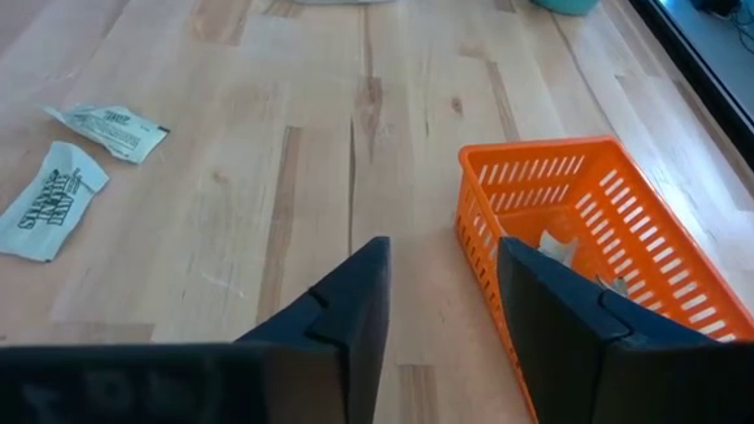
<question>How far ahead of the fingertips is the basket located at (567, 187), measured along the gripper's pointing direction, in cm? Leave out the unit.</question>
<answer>16.6</answer>
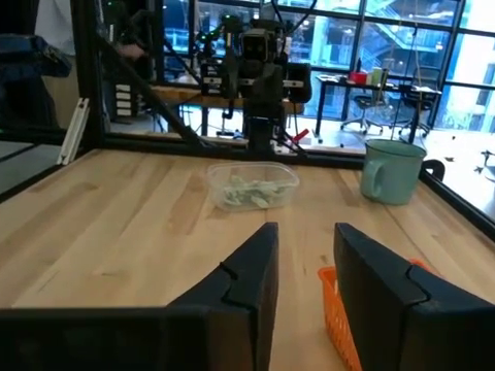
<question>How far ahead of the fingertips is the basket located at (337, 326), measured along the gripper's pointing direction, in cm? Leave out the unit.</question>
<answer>12.3</answer>
